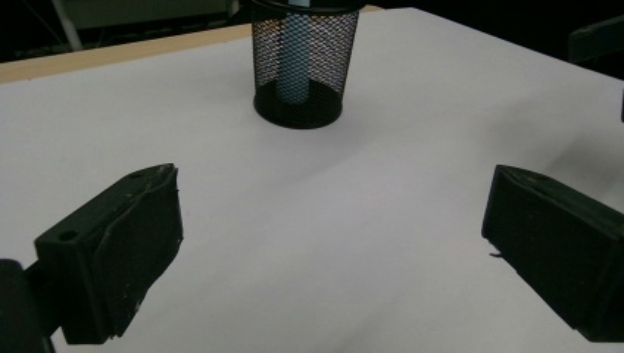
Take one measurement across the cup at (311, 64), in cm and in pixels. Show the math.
True size ≈ 7.5 cm
Edges: (253, 64), (348, 64)
Size in pixels = 348 − 253 = 95 px
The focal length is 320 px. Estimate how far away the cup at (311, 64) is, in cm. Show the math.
Depth = focal length × true size / size in pixels = 320 × 7.5 / 95 = 25.3 cm
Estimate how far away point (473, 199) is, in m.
0.233
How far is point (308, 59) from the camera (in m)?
0.233
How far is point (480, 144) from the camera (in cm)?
28.6
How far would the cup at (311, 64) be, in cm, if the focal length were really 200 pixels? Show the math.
Depth = focal length × true size / size in pixels = 200 × 7.5 / 95 = 15.8 cm
